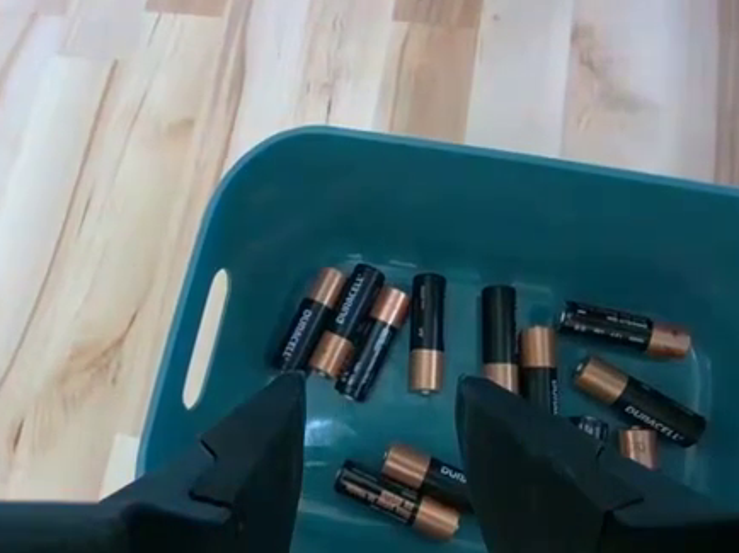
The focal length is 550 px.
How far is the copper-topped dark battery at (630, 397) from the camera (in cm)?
20.0
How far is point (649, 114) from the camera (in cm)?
25.3
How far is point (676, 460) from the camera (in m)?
0.213
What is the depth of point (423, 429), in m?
0.227
